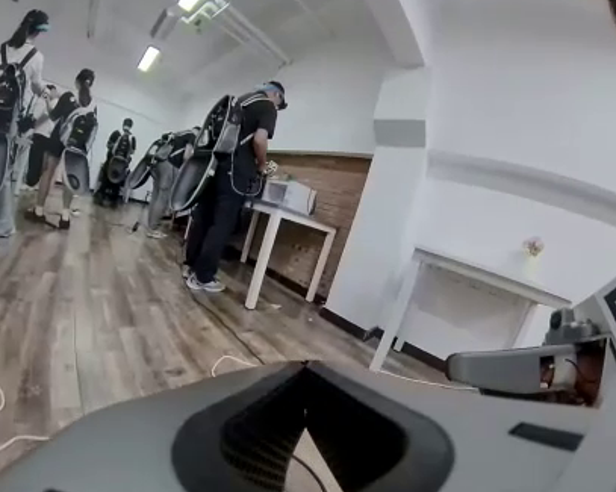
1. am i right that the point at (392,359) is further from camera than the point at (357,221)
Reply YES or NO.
NO
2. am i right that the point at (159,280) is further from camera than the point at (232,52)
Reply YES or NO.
NO
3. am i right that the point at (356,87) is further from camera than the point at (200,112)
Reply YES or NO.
NO
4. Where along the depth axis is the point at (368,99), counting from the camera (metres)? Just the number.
1.95
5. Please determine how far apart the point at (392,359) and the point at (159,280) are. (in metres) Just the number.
1.77
